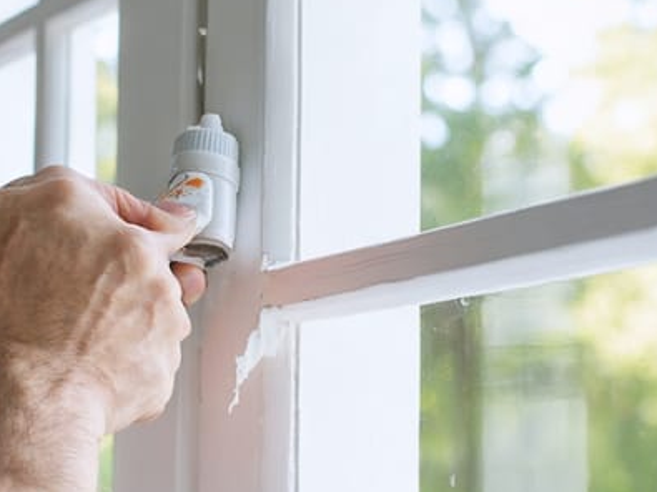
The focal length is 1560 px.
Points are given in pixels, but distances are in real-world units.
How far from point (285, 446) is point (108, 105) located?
0.47 m

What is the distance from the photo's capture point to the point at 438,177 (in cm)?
91

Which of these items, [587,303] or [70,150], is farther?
[70,150]

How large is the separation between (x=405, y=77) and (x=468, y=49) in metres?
0.06

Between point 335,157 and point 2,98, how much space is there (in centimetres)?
63

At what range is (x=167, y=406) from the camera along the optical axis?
3.31 ft

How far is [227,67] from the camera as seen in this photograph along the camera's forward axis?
100 centimetres

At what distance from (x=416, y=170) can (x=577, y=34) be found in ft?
0.48

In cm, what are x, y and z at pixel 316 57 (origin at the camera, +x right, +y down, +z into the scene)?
(-1, -12, 98)

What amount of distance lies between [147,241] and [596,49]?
0.89 feet

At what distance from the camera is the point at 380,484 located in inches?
37.4

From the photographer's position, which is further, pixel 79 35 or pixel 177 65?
pixel 79 35

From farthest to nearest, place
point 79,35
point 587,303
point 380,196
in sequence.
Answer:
point 79,35 > point 380,196 > point 587,303

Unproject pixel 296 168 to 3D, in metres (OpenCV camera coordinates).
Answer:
(-0.02, -0.05, 0.97)

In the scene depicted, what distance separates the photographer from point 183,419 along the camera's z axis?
1.00 m

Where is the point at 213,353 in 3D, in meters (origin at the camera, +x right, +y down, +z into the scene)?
(-0.07, 0.07, 0.99)

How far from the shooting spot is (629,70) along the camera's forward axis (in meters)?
0.79

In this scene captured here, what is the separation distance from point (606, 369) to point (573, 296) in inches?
1.6

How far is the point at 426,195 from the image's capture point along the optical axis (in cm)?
91

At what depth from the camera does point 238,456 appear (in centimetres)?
97

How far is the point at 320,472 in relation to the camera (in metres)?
0.96

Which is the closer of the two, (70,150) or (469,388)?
(469,388)

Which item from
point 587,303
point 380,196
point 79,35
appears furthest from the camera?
point 79,35
